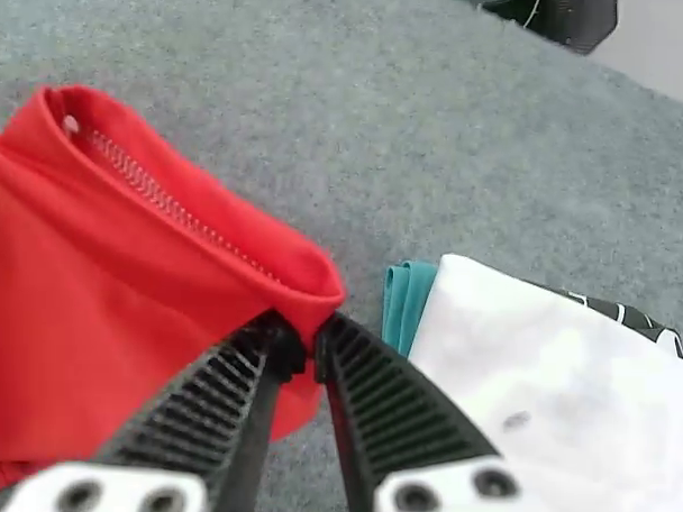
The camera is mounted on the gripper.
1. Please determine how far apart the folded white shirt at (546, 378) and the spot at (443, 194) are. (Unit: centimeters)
14.3 centimeters
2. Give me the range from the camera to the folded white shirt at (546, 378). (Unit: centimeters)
27.5 centimeters
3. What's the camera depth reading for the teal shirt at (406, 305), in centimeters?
31.0 centimeters
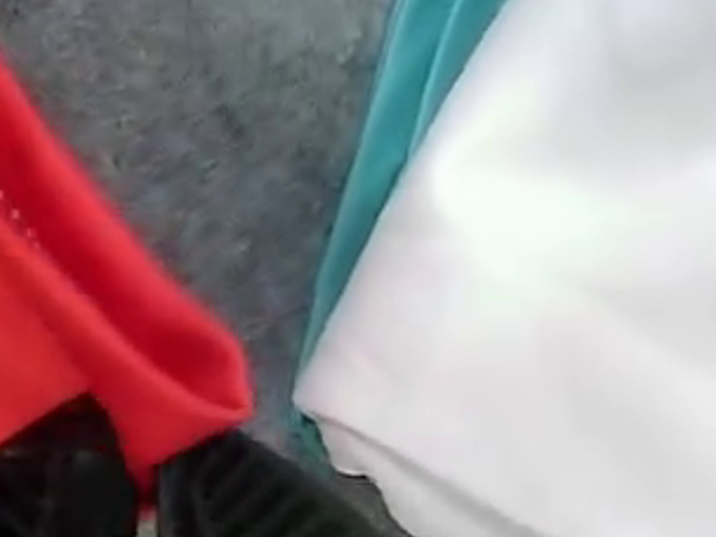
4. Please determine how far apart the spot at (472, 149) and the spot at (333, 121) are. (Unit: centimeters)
3.5 centimeters
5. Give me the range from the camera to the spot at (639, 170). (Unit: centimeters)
18.6 centimeters
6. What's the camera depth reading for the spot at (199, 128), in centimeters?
19.8 centimeters
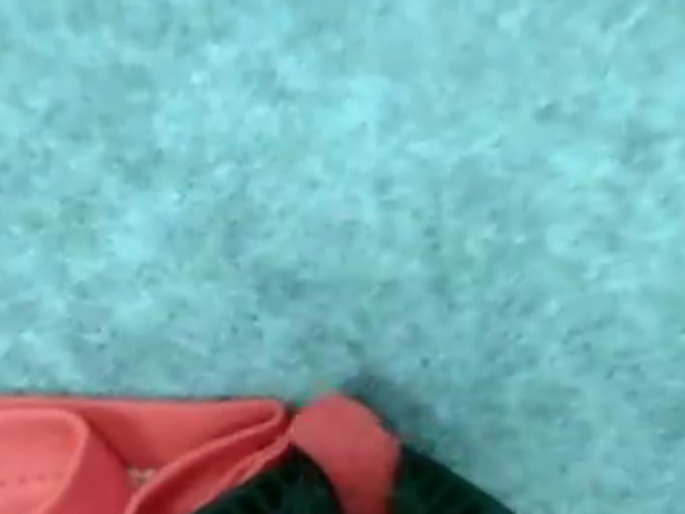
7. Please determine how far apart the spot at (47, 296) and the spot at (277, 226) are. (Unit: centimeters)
3.1 centimeters
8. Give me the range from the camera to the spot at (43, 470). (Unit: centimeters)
11.7 centimeters
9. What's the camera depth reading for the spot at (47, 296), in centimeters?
11.4 centimeters
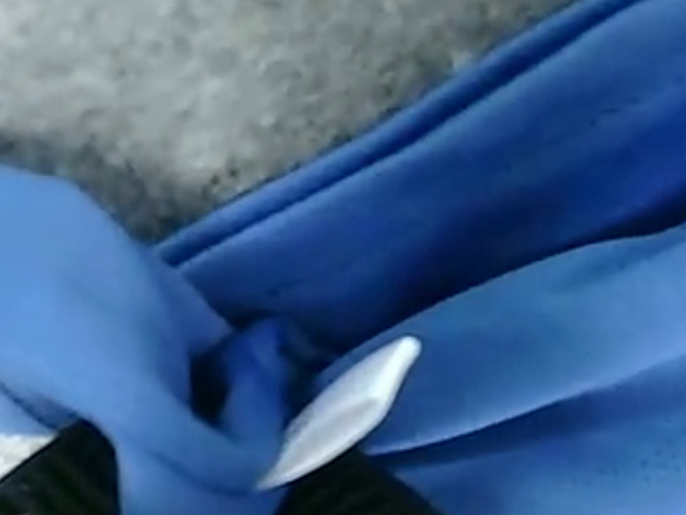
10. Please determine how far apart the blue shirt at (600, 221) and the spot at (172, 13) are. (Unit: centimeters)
5.2 centimeters
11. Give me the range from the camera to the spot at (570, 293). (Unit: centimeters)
10.9 centimeters
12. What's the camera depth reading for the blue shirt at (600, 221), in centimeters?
10.8 centimeters
